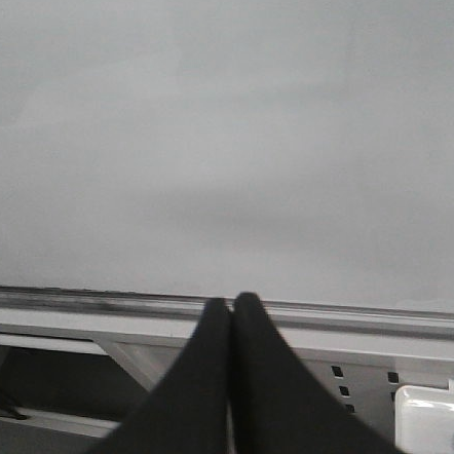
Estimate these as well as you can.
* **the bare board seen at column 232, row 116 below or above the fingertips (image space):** above
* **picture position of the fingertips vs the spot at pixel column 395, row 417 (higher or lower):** higher
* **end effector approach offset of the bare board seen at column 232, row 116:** 10.2 centimetres
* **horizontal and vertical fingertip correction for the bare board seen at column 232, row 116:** left: 0.1 centimetres and up: 3.0 centimetres
